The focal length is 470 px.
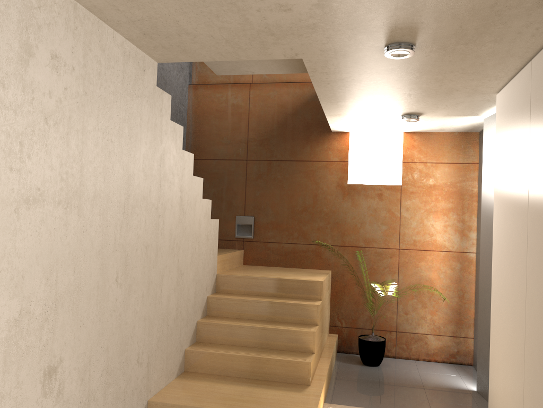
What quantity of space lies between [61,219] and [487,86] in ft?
9.86

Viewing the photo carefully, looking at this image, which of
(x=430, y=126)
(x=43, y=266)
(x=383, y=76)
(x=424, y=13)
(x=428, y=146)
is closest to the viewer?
(x=43, y=266)

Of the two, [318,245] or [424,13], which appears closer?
[424,13]

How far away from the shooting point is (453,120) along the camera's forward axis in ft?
15.2

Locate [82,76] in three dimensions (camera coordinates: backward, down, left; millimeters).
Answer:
(-2402, -651, 963)

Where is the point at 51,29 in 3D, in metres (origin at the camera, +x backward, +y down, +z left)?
(-2.16, -0.80, 1.01)

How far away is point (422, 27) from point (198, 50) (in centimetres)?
134

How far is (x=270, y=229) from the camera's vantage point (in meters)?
5.57

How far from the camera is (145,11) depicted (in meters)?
2.42

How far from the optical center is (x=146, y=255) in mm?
3159

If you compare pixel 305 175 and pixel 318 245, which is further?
pixel 305 175

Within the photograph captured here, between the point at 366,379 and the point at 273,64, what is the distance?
3.04 meters

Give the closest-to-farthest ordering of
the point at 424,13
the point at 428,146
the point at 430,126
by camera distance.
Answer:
1. the point at 424,13
2. the point at 430,126
3. the point at 428,146

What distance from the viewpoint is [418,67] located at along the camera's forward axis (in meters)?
3.10

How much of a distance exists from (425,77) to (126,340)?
105 inches

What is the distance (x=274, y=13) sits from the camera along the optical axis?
2.37 m

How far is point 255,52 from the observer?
2.95 m

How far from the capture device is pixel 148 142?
3.13 meters

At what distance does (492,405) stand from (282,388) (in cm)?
154

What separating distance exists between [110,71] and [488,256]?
11.2 ft

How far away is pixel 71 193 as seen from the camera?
2344 millimetres

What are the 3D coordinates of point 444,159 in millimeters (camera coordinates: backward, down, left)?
(-5201, -496, -1909)

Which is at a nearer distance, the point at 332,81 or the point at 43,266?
the point at 43,266
